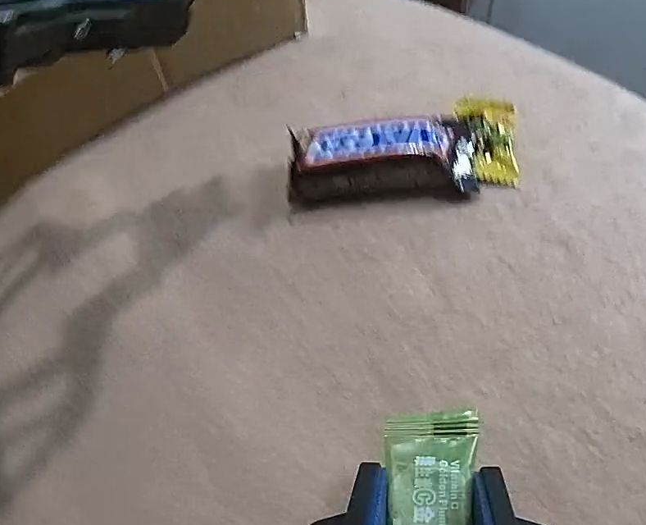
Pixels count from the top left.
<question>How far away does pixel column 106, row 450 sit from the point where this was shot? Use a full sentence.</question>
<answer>The distance between the lens and pixel column 106, row 450 is 0.151 m.</answer>
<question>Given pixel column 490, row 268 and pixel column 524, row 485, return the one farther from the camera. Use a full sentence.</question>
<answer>Of the two, pixel column 490, row 268 and pixel column 524, row 485, the farther is pixel column 490, row 268.</answer>
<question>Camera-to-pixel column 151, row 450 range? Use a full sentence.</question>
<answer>Measured from the camera, pixel column 151, row 450 is 0.148 m away.</answer>
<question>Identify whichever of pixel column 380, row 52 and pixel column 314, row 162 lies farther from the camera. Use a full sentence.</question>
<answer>Out of pixel column 380, row 52 and pixel column 314, row 162, the one further from the camera is pixel column 380, row 52.</answer>
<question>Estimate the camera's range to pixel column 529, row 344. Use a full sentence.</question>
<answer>Looking through the camera, pixel column 529, row 344 is about 0.149 m away.</answer>
